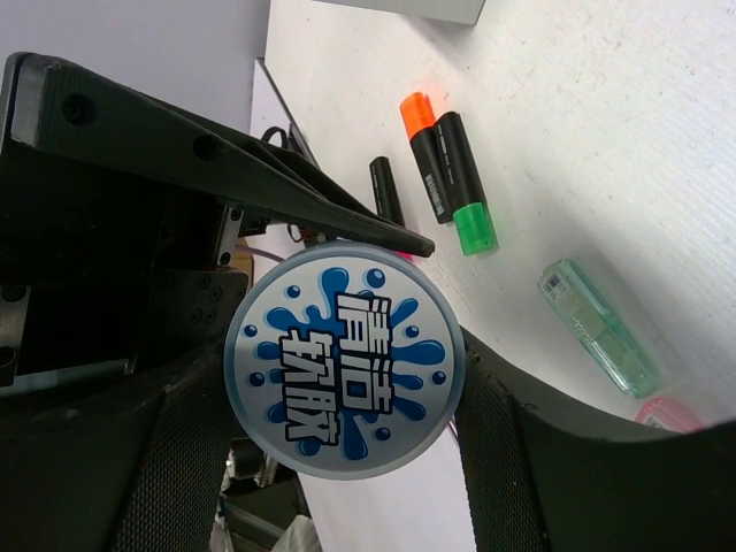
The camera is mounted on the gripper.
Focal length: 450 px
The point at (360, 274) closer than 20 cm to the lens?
yes
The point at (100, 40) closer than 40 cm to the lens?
no
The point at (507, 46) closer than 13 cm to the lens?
no
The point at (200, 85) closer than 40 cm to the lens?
no
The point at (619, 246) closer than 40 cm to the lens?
yes
